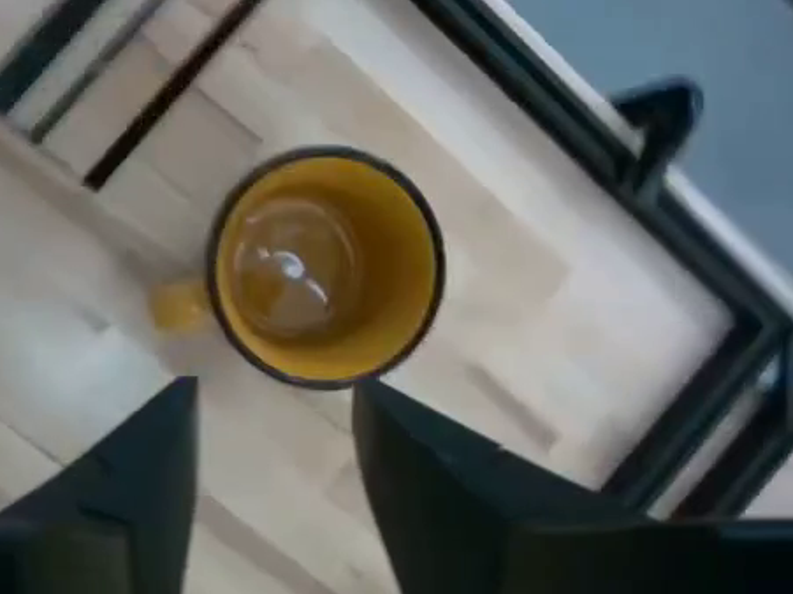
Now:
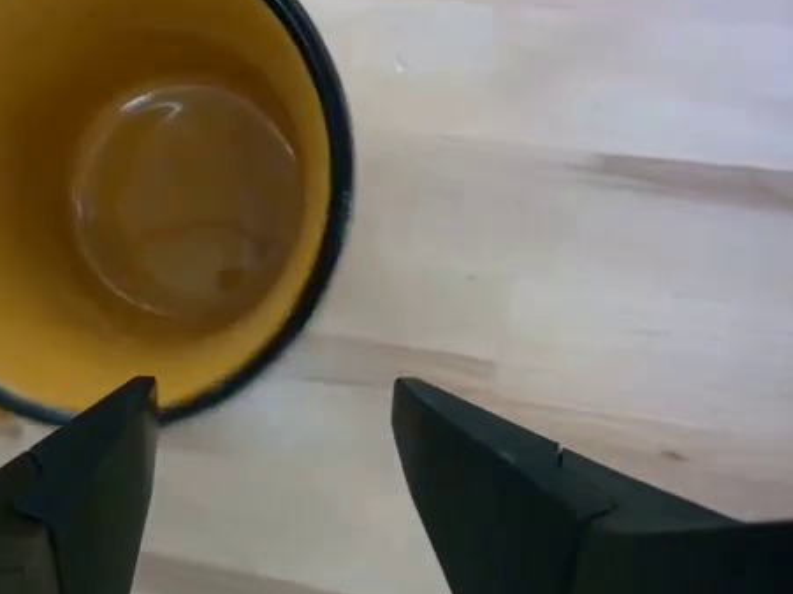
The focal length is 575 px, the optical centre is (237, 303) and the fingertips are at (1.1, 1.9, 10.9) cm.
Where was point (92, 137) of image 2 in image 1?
[276, 203]
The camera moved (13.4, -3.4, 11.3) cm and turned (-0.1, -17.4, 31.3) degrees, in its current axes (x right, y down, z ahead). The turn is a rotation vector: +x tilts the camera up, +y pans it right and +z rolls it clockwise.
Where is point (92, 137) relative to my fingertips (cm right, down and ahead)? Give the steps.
Same point in image 1: (276, 203)
Lens distortion: small
With the camera's turn undone = (276, 203) rotated by (0.1, 17.4, -31.3) degrees = (388, 142)
Parallax in x = 388 - 92 = 296 px
Pixels from centre = 388 - 237 = 151 px
Depth = (focal length × move right - pixels from centre × move ahead) / parallax = (575 × 13.4 - 151 × 11.3) / 296 = (7705 - 1706.3) / 296 = 5998.7 / 296 = 20.3 cm
Right of the camera = (x - centre x) × depth / focal length = (92 - 237) × 20.3 / 575 = -5.1 cm
Down from the camera = (y - centre y) × depth / focal length = (137 - 303) × 20.3 / 575 = -5.9 cm
From the fingertips = (right, down, depth) - fingertips = (-5.1, -5.9, 20.3) - (1.1, 1.9, 10.9) = (-6.2, -7.8, 9.4) cm
Would the fingertips close on that exact spot? no
